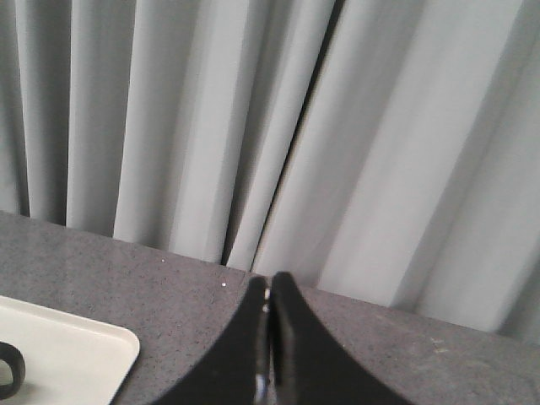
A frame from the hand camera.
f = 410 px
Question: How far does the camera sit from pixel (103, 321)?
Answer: 528 mm

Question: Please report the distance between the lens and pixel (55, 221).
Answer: 740 mm

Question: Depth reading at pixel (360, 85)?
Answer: 586 mm

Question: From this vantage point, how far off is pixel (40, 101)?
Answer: 640 mm

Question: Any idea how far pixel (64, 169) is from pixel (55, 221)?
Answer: 98 mm

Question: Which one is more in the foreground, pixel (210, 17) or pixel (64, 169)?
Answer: pixel (210, 17)

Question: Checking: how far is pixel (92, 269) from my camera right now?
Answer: 613 mm

